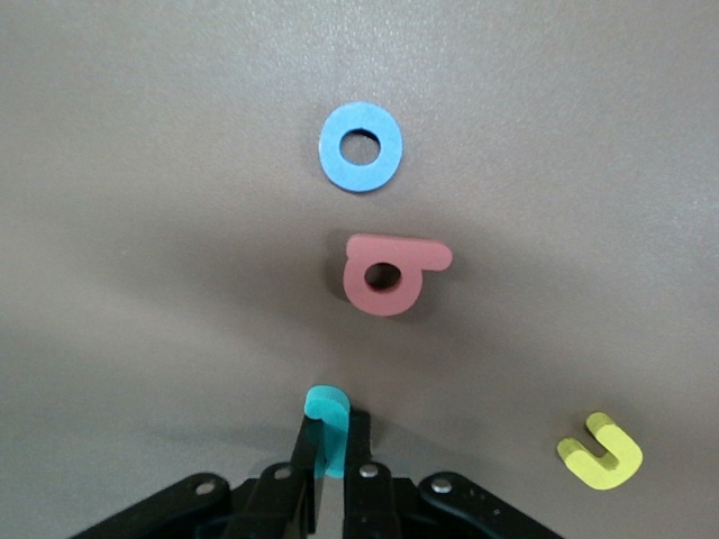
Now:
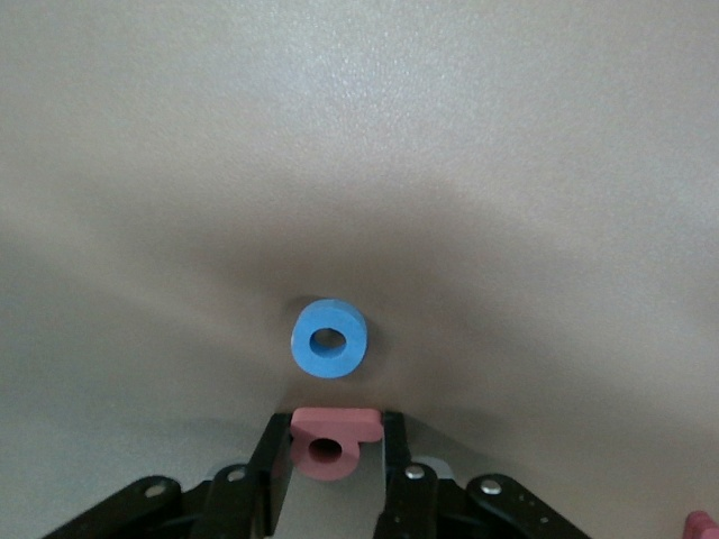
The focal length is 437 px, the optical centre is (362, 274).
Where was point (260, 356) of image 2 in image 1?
[284, 179]
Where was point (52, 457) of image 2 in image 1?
[61, 319]
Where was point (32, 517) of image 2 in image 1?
[45, 391]
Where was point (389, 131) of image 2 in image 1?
out of view
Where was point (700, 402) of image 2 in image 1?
out of view
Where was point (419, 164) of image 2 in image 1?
out of view
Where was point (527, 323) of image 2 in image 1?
[578, 122]
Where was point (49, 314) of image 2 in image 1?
[49, 144]
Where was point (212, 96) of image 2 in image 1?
out of view
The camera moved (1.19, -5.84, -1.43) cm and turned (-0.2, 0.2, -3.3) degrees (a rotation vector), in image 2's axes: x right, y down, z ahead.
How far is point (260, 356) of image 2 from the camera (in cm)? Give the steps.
Same point in image 1: (284, 179)
Lens distortion: small
Without the rotation = (284, 179) rotated by (0.2, -0.2, 3.3) degrees = (288, 173)
Parallax in y = 173 − 356 = -183 px
Pixels from centre = 173 − 274 = -101 px
Depth = (focal length × move down − pixels from centre × move ahead) / parallax = (437 × (-5.84) − (-101) × (-1.43)) / (-183) = (-2552.08 − 144.43) / (-183) = -2696.51 / (-183) = 14.7 cm
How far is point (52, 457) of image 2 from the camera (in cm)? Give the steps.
Same point in image 1: (61, 319)
Lens distortion: small
Without the rotation = (61, 319) rotated by (0.2, -0.2, 3.3) degrees = (57, 300)
Parallax in y = 300 − 457 = -157 px
Pixels from centre = 300 − 274 = 26 px
Depth = (focal length × move down − pixels from centre × move ahead) / parallax = (437 × (-5.84) − 26 × (-1.43)) / (-157) = (-2552.08 − (-37.18)) / (-157) = -2514.9 / (-157) = 16.0 cm
